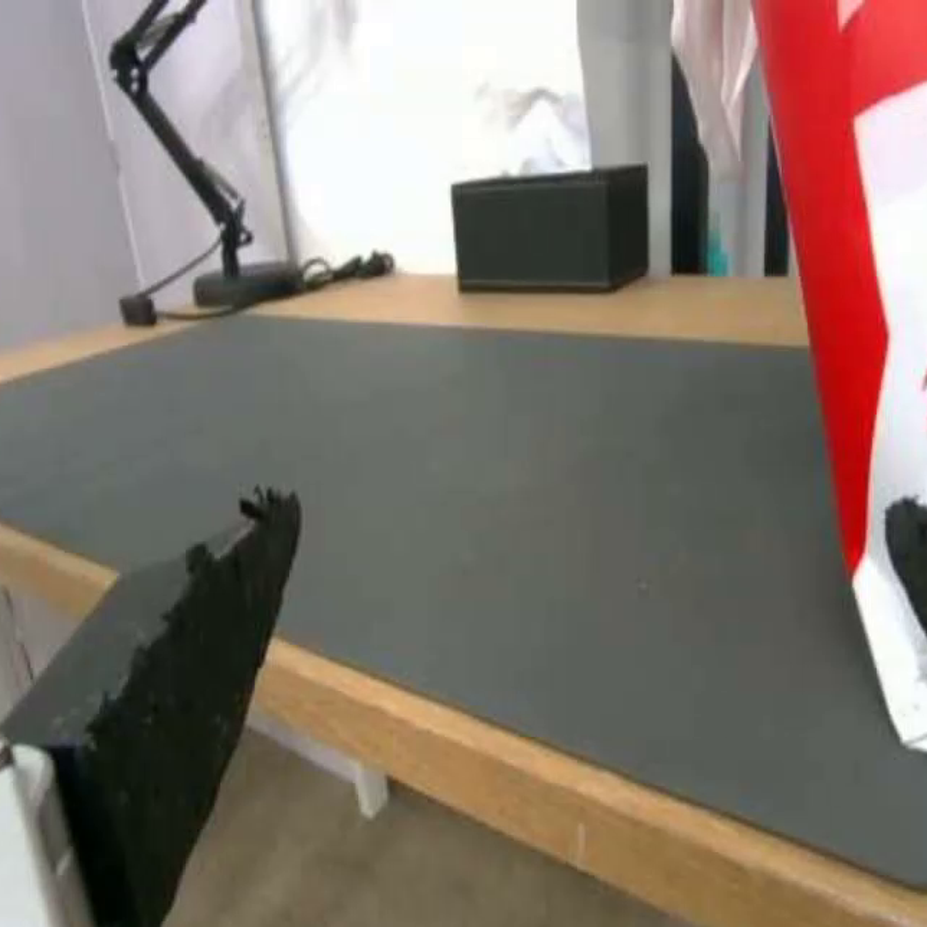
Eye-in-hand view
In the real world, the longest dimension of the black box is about 22.8 cm.
